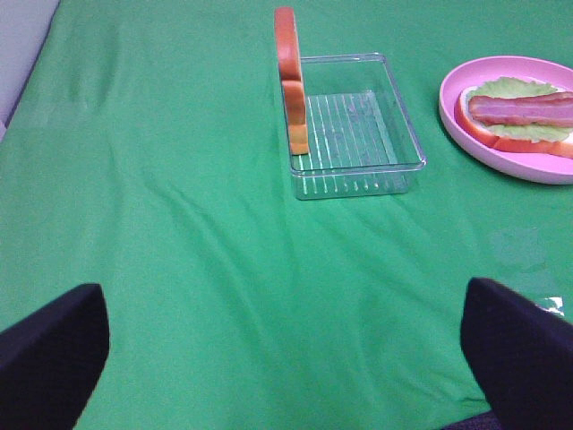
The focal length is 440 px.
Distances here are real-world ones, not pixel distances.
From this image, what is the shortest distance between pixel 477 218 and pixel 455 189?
40 millimetres

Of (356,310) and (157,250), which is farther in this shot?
(157,250)

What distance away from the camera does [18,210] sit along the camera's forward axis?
450 millimetres

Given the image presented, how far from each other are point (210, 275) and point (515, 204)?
1.030ft

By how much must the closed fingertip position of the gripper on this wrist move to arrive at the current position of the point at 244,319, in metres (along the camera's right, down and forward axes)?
(-0.034, 0.074, 0.256)

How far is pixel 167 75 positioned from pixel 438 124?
355mm

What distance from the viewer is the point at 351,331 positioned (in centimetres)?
37.1

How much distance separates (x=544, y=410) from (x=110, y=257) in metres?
0.392

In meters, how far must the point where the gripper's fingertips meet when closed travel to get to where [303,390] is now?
0.251

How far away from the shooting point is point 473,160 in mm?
495

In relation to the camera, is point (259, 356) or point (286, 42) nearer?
point (259, 356)

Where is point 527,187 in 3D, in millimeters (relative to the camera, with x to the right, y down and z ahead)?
(256, -8, 470)

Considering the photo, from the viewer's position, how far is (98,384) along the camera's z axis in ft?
1.129

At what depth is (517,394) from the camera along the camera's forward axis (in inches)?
3.84

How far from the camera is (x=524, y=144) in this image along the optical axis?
0.484m

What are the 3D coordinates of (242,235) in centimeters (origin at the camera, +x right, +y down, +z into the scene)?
(-4.2, 3.9, 43.1)

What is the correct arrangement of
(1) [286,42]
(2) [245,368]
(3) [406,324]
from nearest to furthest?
(2) [245,368] → (3) [406,324] → (1) [286,42]

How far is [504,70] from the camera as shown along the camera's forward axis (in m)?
0.573

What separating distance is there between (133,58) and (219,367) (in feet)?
1.481

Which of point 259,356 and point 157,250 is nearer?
point 259,356

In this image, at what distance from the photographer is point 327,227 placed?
17.20 inches

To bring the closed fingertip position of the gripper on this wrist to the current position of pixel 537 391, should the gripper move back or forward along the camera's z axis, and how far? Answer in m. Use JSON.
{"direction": "back", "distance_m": 0.030}

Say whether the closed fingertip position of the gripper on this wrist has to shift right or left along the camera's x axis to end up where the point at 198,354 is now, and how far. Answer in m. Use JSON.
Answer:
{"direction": "left", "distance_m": 0.070}

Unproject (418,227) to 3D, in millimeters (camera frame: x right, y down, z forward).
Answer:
(132, 31, 438)

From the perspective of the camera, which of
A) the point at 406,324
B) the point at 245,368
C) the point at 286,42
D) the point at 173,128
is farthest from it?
the point at 173,128

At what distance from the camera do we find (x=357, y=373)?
350 mm

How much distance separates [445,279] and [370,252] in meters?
0.070
